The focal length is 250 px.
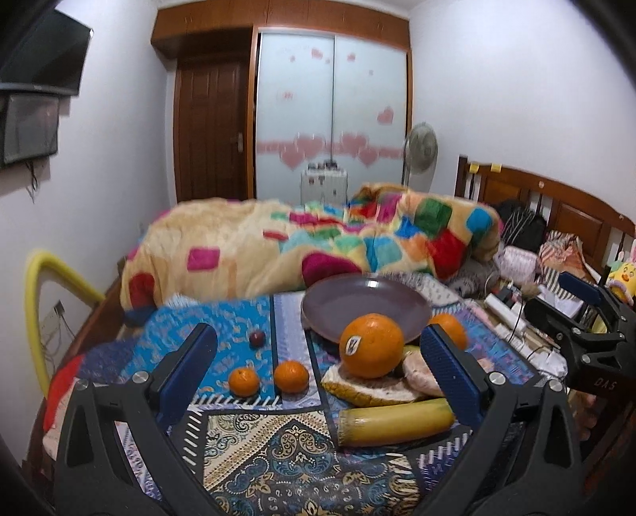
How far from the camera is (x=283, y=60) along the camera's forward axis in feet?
5.356

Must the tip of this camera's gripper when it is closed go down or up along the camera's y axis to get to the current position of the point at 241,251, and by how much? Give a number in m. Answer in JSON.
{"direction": "up", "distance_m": 0.045}

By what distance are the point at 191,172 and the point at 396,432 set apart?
9.480 ft

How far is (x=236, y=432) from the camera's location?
0.580 feet

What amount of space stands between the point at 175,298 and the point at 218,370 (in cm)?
27.0

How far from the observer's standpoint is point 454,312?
350 millimetres

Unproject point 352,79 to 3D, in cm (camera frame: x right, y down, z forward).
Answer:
(31.1, -162.4, 181.4)

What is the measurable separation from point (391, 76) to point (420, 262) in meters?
2.169

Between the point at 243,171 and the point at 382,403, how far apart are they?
268.3 centimetres

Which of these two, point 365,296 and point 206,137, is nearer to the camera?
point 365,296

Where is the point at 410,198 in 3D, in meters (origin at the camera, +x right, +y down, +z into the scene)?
(0.363, -0.228, 0.902)

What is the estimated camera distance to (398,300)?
381mm

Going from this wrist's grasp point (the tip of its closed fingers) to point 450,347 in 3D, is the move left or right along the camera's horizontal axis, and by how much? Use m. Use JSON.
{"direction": "right", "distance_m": 0.055}

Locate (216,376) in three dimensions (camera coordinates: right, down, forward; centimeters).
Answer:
(-12.0, 14.1, 24.1)

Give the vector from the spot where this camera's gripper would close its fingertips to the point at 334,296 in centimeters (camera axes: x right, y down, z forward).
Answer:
(2.5, 3.1, 26.4)

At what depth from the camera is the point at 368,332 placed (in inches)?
8.79

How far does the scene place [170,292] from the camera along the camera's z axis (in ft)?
1.848

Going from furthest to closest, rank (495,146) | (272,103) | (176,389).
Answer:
(272,103) → (495,146) → (176,389)

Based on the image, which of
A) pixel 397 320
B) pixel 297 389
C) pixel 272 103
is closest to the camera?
pixel 297 389

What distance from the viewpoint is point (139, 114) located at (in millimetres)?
1423

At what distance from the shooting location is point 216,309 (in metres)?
0.360

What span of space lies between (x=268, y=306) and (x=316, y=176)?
1.568 meters

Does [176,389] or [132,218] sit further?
[132,218]

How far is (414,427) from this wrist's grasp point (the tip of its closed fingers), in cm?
14.0

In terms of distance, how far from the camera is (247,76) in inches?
80.62

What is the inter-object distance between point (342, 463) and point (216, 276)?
20.01 inches

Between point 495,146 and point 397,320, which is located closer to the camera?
point 397,320
